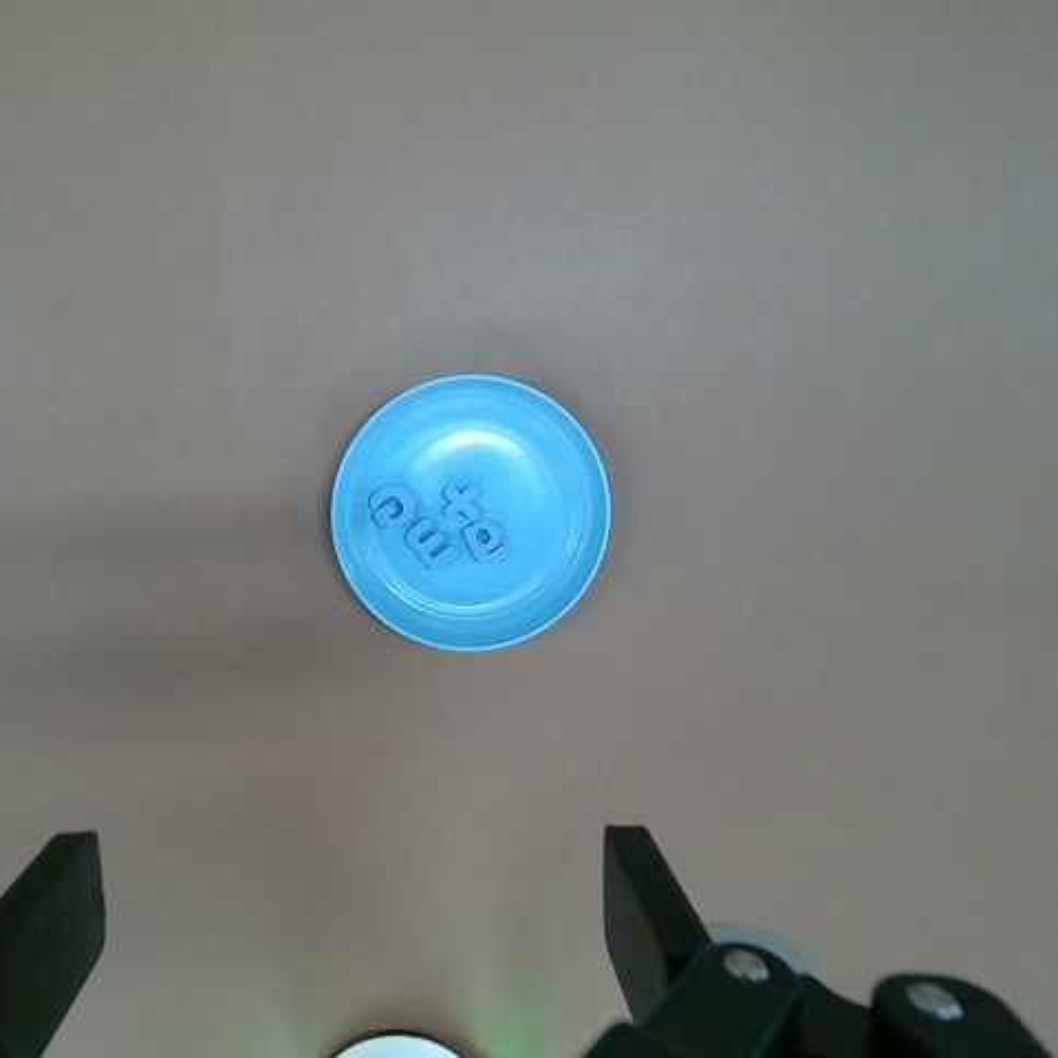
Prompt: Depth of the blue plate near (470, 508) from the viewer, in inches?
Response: 24.4

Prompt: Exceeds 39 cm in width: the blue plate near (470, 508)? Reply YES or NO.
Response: NO

